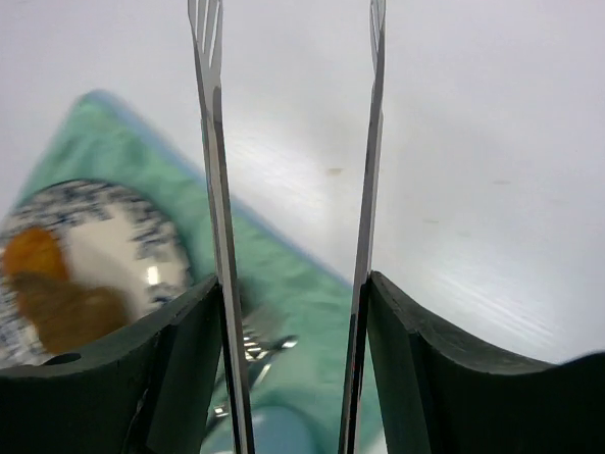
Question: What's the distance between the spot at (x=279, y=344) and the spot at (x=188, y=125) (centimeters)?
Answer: 21

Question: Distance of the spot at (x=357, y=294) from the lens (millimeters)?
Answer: 328

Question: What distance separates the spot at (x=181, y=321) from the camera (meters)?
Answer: 0.10

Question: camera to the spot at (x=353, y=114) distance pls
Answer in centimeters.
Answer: 34

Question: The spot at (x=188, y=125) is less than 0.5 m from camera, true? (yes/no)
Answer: yes

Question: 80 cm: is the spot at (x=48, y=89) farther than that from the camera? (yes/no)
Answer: no

